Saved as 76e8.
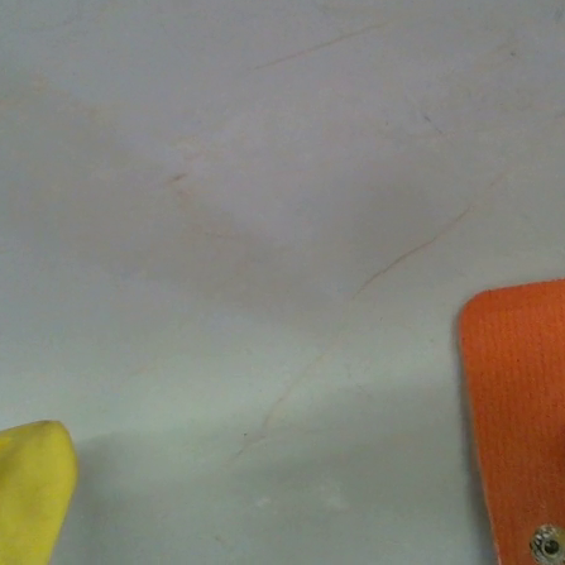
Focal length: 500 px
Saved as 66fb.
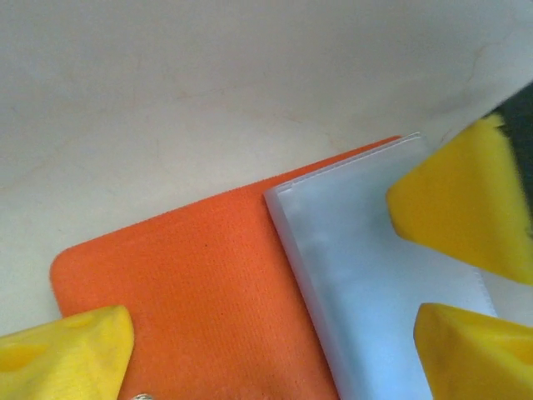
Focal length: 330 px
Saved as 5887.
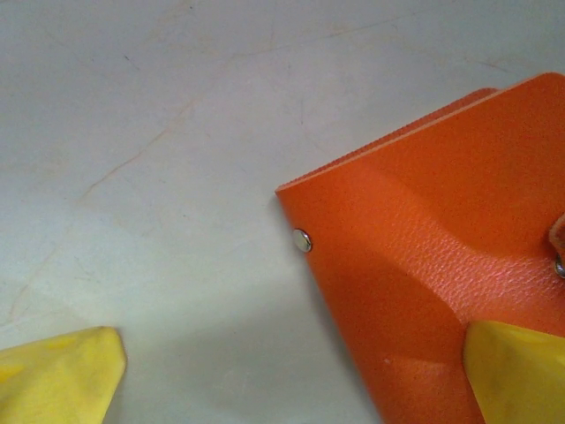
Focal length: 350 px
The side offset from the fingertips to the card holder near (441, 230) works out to 3.7 centimeters to the right.
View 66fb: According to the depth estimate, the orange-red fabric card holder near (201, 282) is 11.4 centimeters from the camera.
